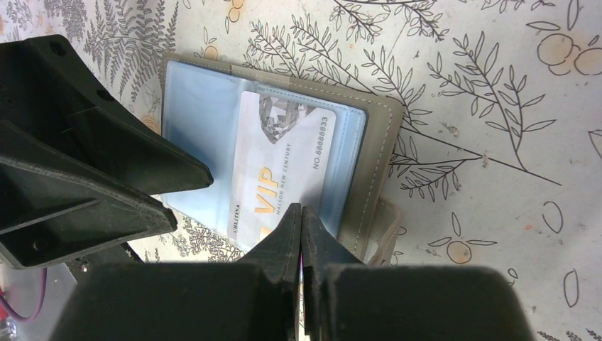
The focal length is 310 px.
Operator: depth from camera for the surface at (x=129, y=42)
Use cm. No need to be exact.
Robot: ~24 centimetres
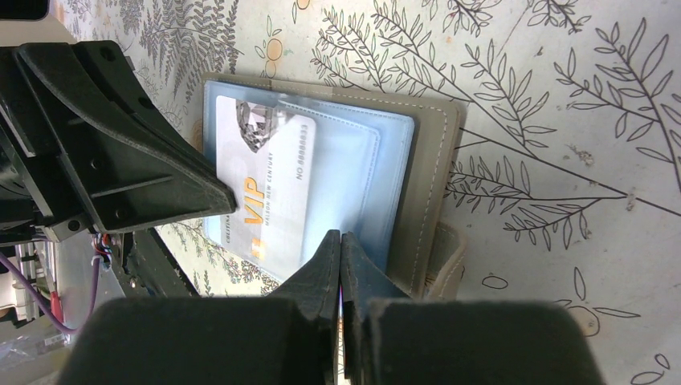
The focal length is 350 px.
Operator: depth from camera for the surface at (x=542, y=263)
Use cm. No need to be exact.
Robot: ~11 centimetres
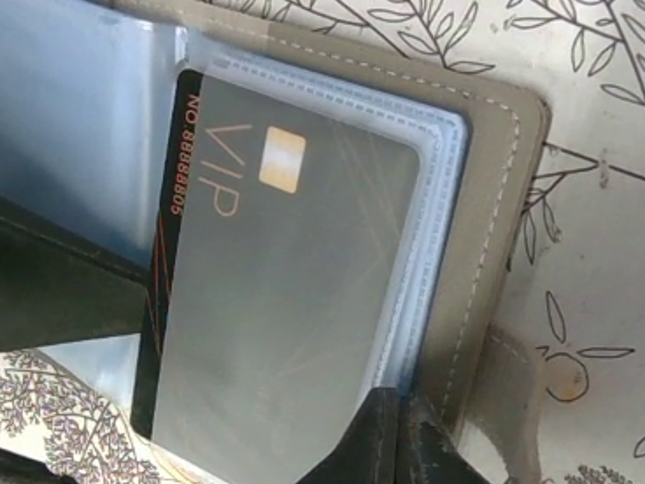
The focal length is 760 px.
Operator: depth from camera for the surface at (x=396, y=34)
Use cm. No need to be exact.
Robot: ~14 centimetres
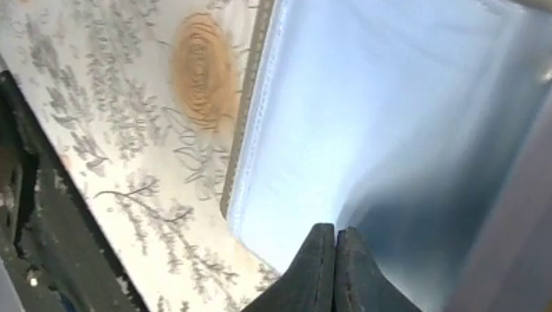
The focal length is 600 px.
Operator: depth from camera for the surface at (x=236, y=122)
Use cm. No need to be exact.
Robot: ~20 centimetres
